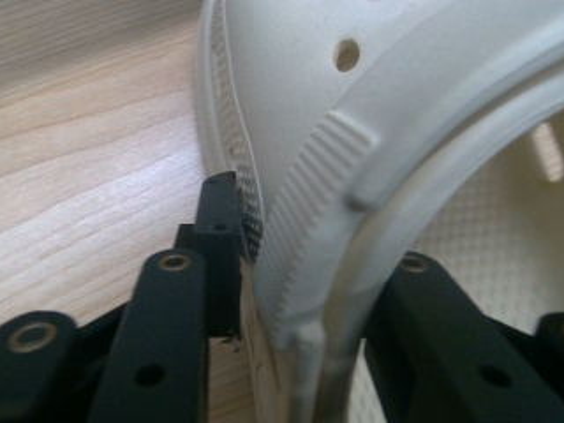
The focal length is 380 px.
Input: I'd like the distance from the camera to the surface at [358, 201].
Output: Its depth is about 6.5 cm.
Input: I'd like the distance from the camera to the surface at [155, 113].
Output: Approximately 14.3 cm.
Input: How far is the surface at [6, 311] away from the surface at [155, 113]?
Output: My estimate is 8.7 cm.
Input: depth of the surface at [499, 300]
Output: About 15.9 cm.
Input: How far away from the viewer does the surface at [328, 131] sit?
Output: 6.8 cm or so.
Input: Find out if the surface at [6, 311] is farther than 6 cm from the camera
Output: yes
